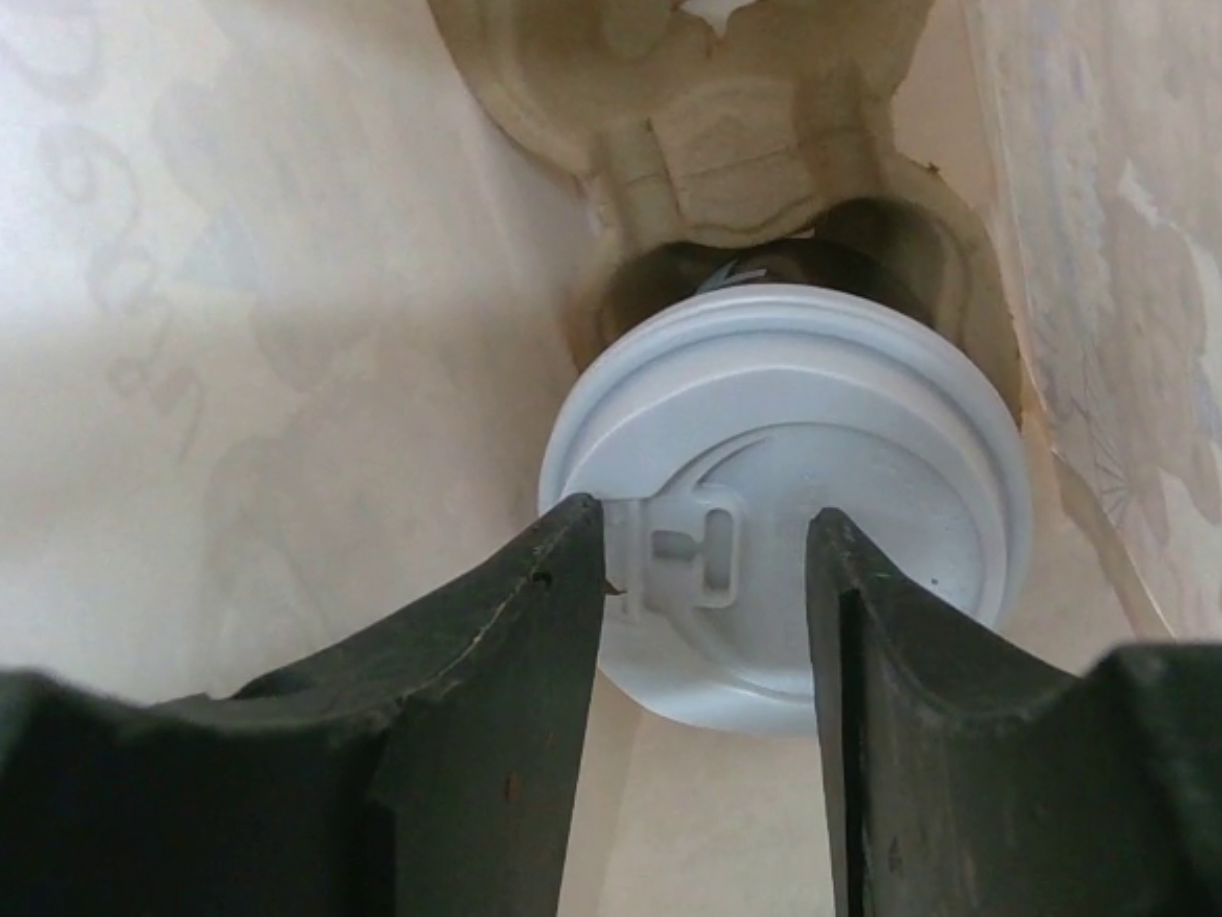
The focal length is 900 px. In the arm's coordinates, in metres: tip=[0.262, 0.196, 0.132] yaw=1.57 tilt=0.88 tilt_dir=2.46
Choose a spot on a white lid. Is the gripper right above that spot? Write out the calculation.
White lid: pixel (782, 404)
Spot straight below the gripper: (675, 505)
Gap right in the picture ≈ 0.013 m
Gap up in the picture ≈ 0.018 m
Picture right, in the arm's axes = (cos(yaw), sin(yaw)) = (cos(1.57), sin(1.57)) = (0.001, 1.000)
Picture up, in the arm's axes = (-sin(yaw), cos(yaw)) = (-1.000, 0.001)
Move = gap right · picture right + gap up · picture up = 0.013 · (0.001, 1.000) + 0.018 · (-1.000, 0.001) = (-0.018, 0.013) m
New position = tip + move = (0.262, 0.196) + (-0.018, 0.013) = (0.244, 0.209) m
Length of the move = √((-0.018)² + 0.013²) = 0.022 m
Lined up (within 0.02 m)? 0.022 ≥ 0.02, so no
